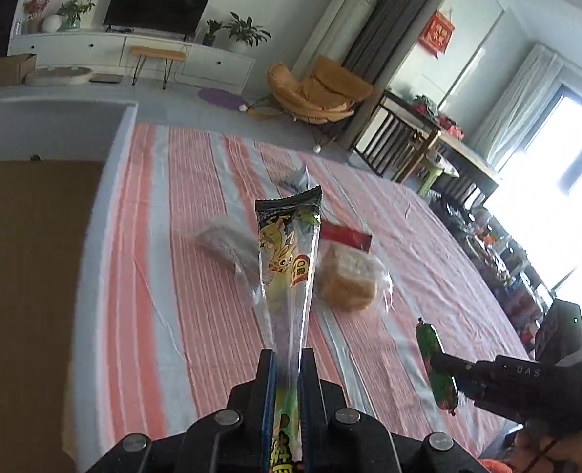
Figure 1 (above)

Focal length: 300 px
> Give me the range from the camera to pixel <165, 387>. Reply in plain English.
Maybe 21.6 centimetres.
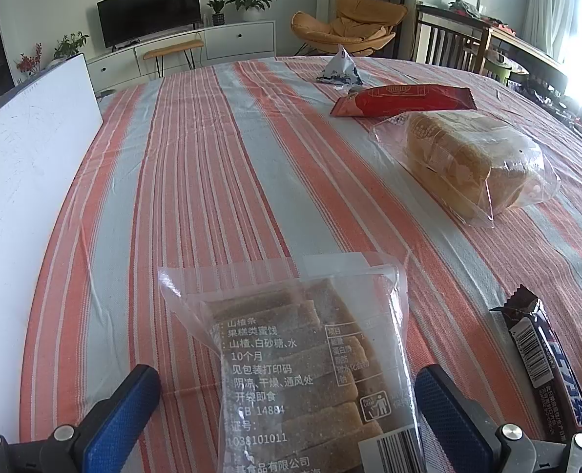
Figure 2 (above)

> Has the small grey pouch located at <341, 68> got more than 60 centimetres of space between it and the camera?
No
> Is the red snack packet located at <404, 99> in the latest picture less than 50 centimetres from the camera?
Yes
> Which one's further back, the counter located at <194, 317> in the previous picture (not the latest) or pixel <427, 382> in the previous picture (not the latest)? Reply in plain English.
Pixel <427, 382> in the previous picture (not the latest) lies farther out.
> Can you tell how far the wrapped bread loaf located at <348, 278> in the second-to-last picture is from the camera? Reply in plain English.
About 36.2 centimetres from the camera.
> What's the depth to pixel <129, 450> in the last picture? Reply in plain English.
Its depth is about 6.8 centimetres.
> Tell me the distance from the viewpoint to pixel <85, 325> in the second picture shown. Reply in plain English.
Around 11.9 centimetres.
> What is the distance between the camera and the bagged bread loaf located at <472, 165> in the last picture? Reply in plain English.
14.7 centimetres, roughly.
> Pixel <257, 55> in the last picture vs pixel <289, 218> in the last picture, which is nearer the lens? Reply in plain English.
It's pixel <289, 218> in the last picture.
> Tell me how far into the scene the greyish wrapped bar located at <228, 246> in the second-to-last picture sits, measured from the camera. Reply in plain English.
It's roughly 37.8 centimetres from the lens.
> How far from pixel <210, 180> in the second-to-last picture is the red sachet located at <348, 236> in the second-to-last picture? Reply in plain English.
23.4 centimetres
